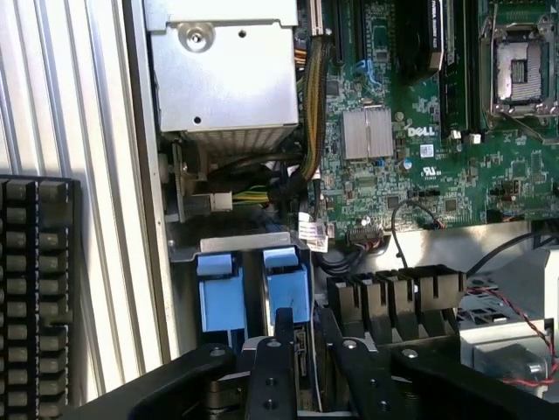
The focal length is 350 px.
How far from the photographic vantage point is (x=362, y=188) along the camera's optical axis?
1.044 ft

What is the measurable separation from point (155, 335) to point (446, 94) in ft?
1.165

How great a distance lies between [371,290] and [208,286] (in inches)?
5.08

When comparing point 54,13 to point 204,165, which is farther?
point 54,13

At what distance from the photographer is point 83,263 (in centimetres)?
31.6

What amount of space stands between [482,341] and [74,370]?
1.137 feet

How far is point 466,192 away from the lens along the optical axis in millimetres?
331

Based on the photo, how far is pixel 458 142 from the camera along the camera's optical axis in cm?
32.4

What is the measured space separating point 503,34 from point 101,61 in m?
0.370

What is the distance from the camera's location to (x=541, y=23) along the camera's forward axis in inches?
12.75

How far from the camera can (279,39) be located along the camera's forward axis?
15.4cm

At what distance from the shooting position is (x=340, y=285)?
25.4 cm

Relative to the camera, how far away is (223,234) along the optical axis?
195 mm

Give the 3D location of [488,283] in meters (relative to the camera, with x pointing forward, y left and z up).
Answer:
(0.312, -0.192, -0.064)

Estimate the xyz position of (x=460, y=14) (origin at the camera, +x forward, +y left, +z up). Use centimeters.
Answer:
(30.6, -16.3, 17.9)

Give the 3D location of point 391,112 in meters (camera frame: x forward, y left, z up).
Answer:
(0.315, -0.104, 0.093)

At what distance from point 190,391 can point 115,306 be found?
27.2 centimetres

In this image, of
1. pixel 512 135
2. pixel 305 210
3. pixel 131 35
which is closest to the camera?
pixel 131 35

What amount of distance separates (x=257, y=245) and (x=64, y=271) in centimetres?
20.8

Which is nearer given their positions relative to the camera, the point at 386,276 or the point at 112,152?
the point at 386,276

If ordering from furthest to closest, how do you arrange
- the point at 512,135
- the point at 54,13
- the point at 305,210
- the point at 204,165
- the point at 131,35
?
the point at 512,135 > the point at 54,13 > the point at 305,210 > the point at 204,165 > the point at 131,35

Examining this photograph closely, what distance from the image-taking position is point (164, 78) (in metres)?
0.150

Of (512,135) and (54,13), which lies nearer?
(54,13)
